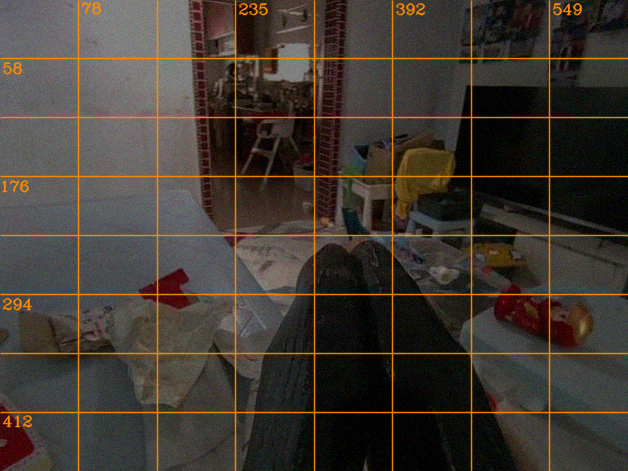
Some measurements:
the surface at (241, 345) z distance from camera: 39.9 cm
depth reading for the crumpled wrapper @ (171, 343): 35.0 cm
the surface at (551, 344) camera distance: 86.1 cm
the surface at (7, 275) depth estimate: 54.4 cm
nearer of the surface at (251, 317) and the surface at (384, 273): the surface at (384, 273)
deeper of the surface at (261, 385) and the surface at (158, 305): the surface at (158, 305)
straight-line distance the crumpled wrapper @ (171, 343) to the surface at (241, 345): 7.4 cm
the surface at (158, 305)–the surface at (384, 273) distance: 33.8 cm
